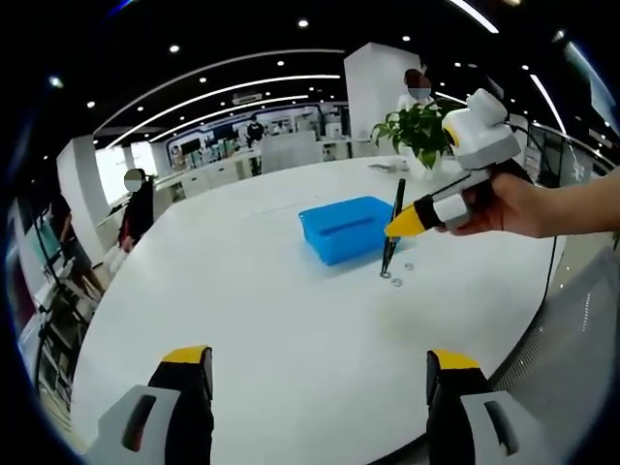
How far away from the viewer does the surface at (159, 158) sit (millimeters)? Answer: The surface at (159, 158) sits about 3828mm away.
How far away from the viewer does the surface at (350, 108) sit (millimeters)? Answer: The surface at (350, 108) sits about 2913mm away.
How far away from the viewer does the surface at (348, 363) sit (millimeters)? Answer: The surface at (348, 363) sits about 192mm away.
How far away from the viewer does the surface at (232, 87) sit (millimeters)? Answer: The surface at (232, 87) sits about 2971mm away.
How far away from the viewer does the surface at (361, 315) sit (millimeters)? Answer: The surface at (361, 315) sits about 244mm away.
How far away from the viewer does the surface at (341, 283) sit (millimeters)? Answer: The surface at (341, 283) sits about 294mm away.
